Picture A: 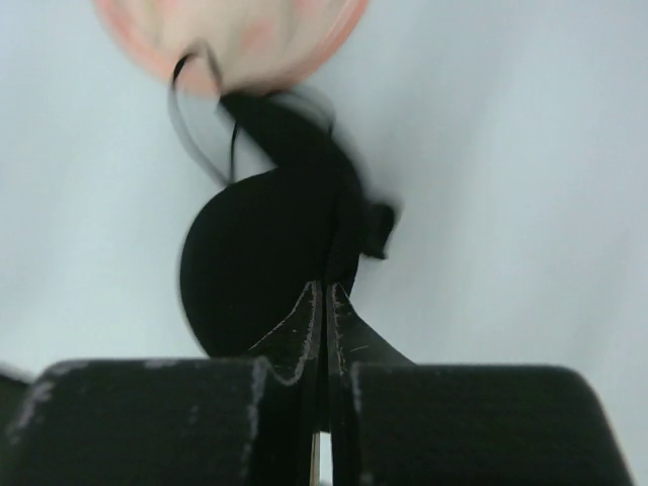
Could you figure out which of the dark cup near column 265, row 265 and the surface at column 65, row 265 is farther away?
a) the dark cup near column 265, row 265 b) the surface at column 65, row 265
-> b) the surface at column 65, row 265
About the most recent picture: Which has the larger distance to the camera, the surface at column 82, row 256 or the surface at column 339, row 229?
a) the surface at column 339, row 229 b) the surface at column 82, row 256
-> b) the surface at column 82, row 256
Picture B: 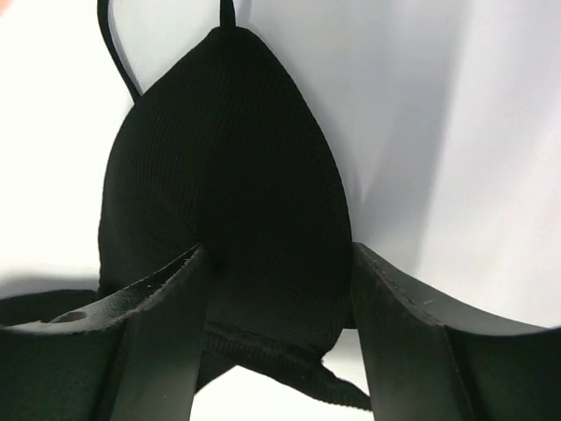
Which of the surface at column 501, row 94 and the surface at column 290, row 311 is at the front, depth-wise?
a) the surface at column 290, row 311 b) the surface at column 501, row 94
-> b) the surface at column 501, row 94
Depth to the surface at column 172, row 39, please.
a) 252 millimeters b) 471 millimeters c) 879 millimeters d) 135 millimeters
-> d) 135 millimeters
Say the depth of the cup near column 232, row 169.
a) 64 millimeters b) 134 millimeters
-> b) 134 millimeters
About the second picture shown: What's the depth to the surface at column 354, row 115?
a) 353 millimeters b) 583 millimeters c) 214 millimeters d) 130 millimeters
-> d) 130 millimeters
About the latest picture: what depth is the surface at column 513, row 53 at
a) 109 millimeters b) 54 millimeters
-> a) 109 millimeters
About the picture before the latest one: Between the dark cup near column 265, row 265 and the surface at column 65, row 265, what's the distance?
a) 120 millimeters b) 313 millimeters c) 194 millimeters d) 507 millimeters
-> c) 194 millimeters
